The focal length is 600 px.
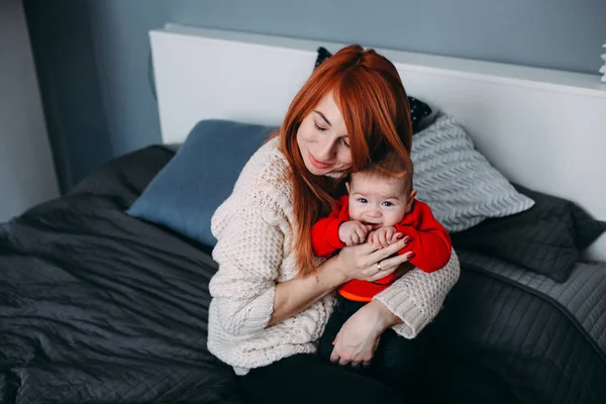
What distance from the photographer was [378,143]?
3.71ft

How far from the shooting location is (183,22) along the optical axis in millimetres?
2328

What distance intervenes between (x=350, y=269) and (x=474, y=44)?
97 centimetres

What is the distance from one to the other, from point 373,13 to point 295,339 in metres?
1.14

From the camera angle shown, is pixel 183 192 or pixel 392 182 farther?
pixel 183 192

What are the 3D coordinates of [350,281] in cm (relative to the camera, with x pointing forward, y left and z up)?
(121, -10, -16)

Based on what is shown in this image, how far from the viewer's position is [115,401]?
1232mm

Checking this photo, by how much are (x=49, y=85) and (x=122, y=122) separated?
1.22 feet

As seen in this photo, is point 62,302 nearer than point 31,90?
Yes

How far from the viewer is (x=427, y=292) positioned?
3.88 feet

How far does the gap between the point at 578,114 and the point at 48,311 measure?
4.77ft

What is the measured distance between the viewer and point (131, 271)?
5.36ft

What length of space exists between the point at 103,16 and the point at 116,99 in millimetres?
358

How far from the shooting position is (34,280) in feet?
5.32

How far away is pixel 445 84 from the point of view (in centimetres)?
174

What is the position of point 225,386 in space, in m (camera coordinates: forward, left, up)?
(1.24, 0.16, -0.38)

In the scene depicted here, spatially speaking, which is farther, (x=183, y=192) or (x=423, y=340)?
(x=183, y=192)

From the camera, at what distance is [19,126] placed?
2.44 metres

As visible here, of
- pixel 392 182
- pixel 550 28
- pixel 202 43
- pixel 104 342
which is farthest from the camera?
pixel 202 43

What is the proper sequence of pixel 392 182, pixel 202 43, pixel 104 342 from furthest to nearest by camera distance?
pixel 202 43, pixel 104 342, pixel 392 182

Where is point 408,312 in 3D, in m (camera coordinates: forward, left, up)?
(1.14, -0.20, -0.21)

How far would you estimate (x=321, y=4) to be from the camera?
1.98 m

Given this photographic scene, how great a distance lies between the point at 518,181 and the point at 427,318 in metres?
0.75
